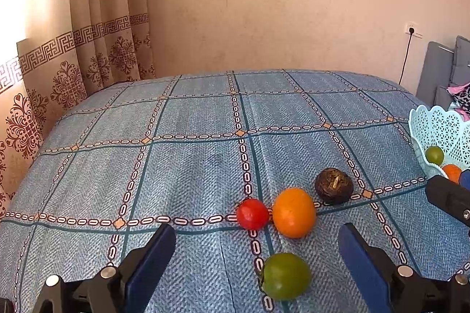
**will need to grip the small red tomato at pixel [252, 213], how wide is it
Tell me briefly.**
Roughly 2.7 centimeters.

**Next, the distance between the basket at pixel [433, 125] and the green fruit at pixel [286, 277]. Tell me briefly.**
About 32.9 centimeters.

